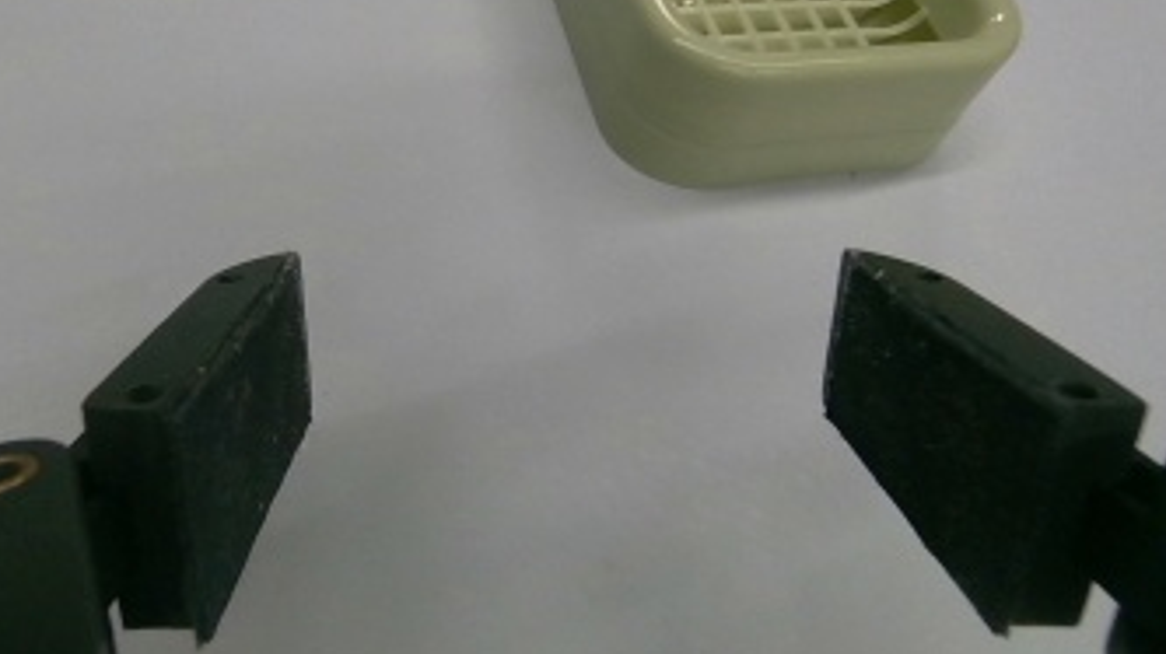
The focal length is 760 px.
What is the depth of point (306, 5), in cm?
18.4
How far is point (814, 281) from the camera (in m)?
0.157
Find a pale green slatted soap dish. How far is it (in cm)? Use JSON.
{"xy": [793, 19], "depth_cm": 17.7}
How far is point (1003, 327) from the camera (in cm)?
7.7
